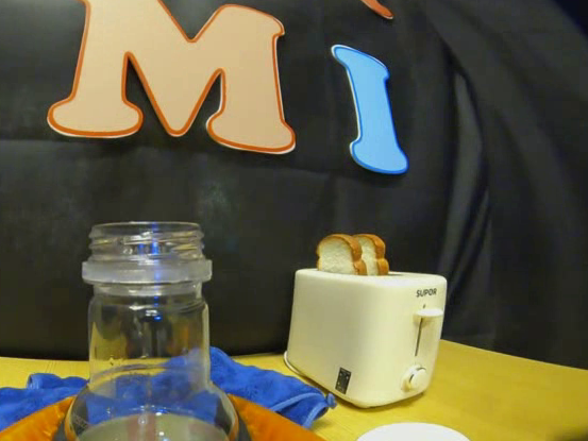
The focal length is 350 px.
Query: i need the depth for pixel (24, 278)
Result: 313 mm.
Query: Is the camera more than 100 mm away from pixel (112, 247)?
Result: No.
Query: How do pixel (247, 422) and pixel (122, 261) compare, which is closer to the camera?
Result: Pixel (122, 261).
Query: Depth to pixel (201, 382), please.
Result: 92 mm.
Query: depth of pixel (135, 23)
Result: 386 mm.
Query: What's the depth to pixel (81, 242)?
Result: 356 mm.
